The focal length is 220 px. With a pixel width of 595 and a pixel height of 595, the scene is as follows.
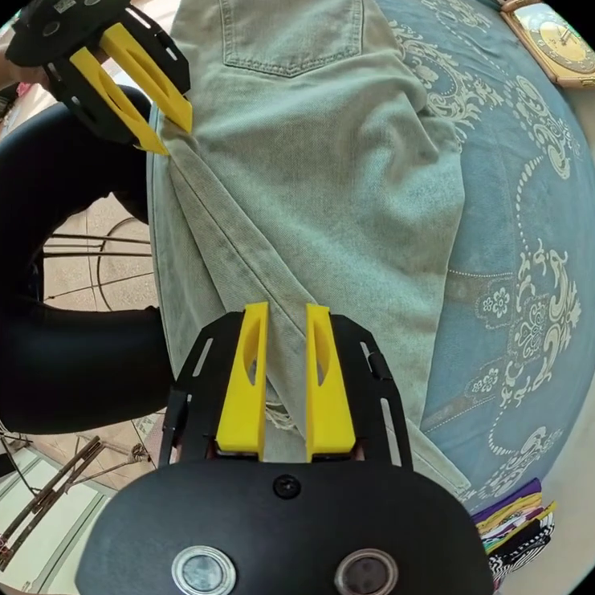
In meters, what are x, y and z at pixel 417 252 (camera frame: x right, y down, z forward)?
(0.101, -0.039, 0.173)

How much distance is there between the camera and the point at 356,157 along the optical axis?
158 mm

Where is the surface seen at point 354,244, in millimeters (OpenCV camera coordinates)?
(45, -42, 172)

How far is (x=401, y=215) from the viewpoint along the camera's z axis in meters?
0.165

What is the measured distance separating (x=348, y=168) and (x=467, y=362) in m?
0.237

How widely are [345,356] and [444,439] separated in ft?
0.895

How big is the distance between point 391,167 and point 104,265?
36.06 inches

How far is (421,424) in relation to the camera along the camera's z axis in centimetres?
21.6

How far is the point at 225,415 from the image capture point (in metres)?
0.063

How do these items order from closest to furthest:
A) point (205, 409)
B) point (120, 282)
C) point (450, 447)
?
point (205, 409), point (450, 447), point (120, 282)

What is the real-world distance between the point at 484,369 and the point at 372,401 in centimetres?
25.2

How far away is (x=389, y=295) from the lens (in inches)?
6.89

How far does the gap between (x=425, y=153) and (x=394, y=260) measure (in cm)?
10.6

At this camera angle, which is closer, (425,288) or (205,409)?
(205,409)

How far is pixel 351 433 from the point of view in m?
0.060

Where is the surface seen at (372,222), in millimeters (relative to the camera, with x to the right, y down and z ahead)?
(59, -60, 169)

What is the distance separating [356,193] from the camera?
164mm

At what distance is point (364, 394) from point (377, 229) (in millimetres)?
137

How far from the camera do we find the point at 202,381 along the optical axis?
0.073 metres

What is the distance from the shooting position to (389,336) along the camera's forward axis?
0.180 meters

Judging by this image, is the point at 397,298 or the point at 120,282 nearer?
the point at 397,298

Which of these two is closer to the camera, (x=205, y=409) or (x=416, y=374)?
(x=205, y=409)

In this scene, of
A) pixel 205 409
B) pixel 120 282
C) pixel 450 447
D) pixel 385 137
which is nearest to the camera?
pixel 205 409
